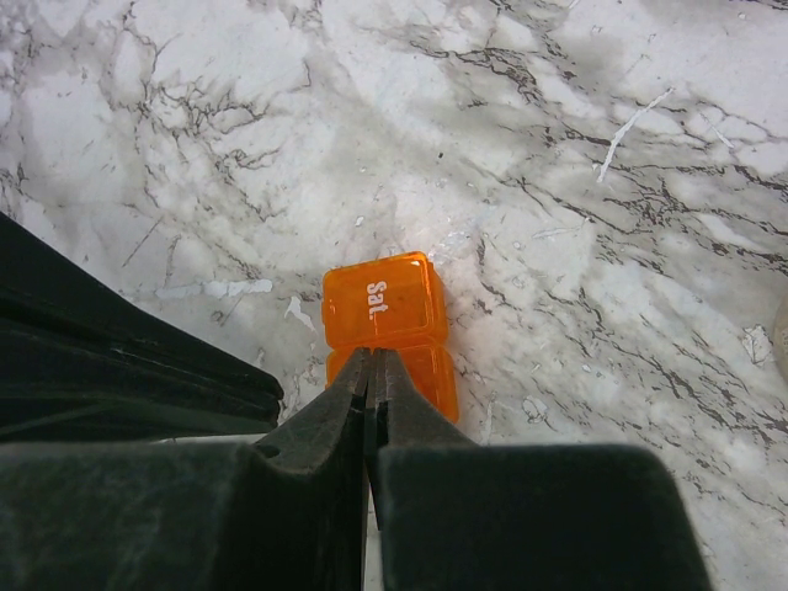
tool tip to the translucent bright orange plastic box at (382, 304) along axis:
2 centimeters.
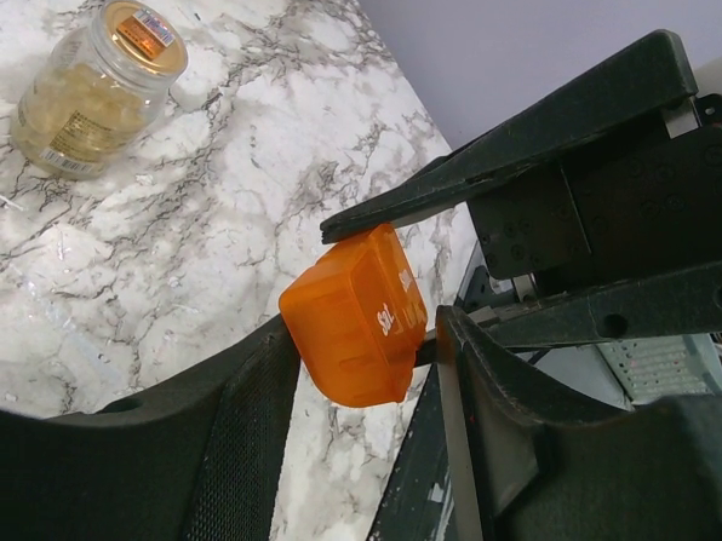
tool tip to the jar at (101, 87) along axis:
11 centimeters.
